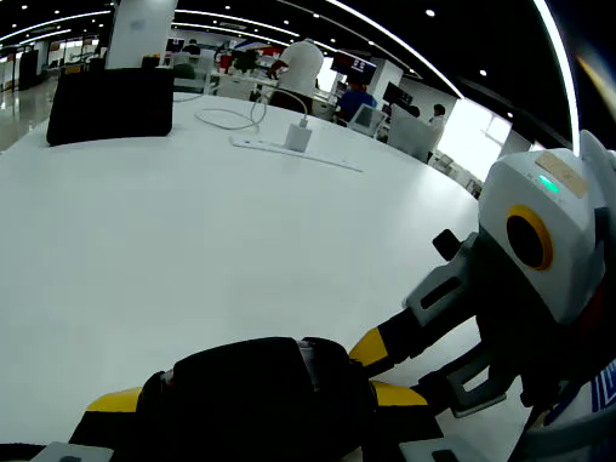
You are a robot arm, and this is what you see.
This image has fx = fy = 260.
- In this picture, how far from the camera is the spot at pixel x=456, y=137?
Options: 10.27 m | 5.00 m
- 5.00 m
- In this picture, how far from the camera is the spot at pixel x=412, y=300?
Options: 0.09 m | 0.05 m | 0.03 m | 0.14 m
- 0.14 m
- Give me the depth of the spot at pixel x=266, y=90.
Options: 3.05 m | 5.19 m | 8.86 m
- 3.05 m
